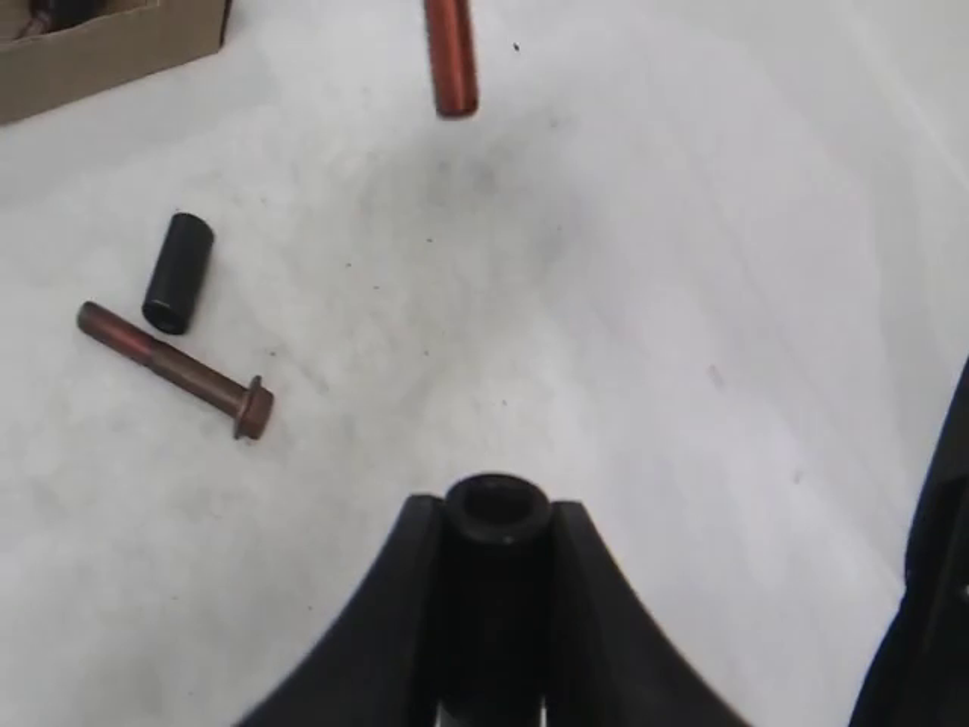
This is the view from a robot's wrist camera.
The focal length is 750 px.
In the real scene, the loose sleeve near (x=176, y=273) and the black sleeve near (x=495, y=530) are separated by 7.7 inches, point to point.
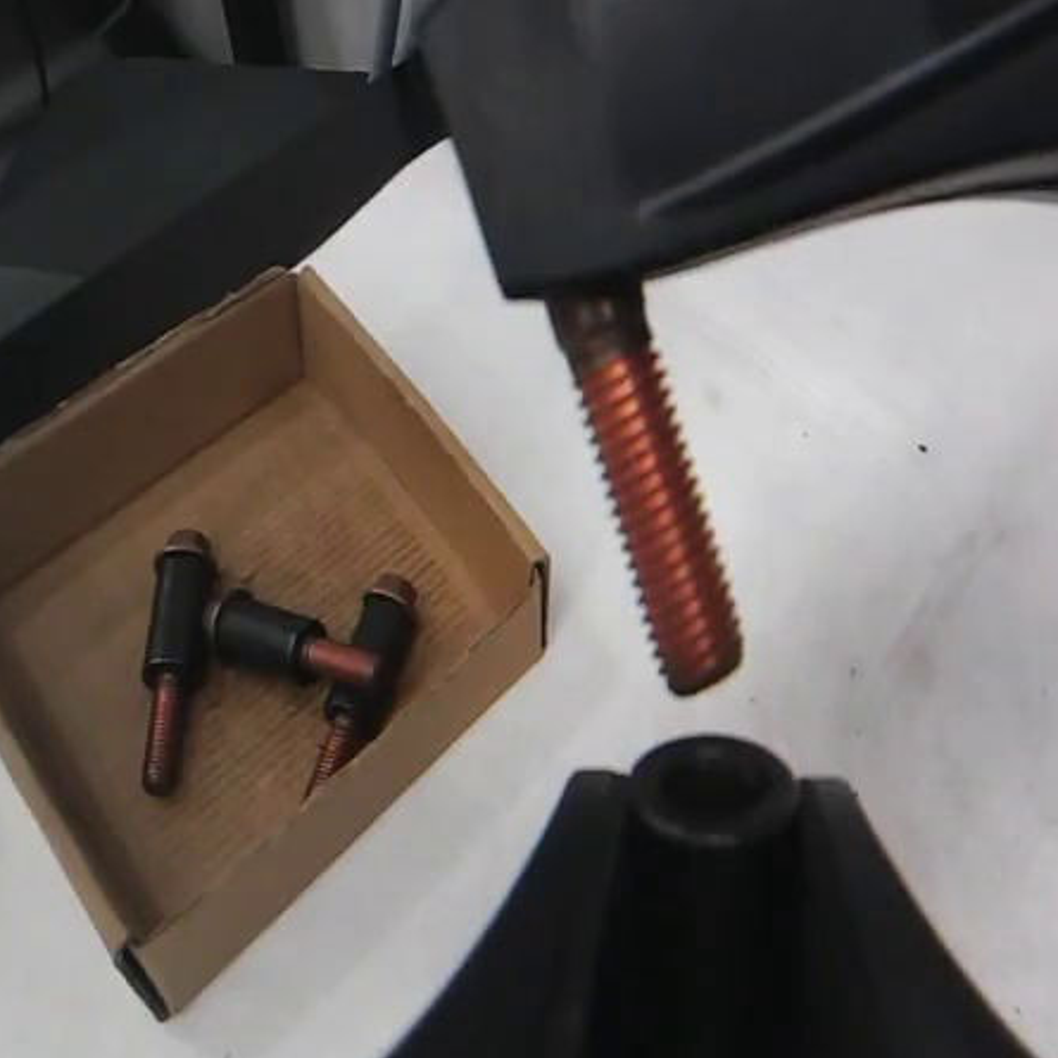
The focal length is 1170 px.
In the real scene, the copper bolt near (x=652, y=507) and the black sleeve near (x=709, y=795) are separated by 1.0 inches, point to point.
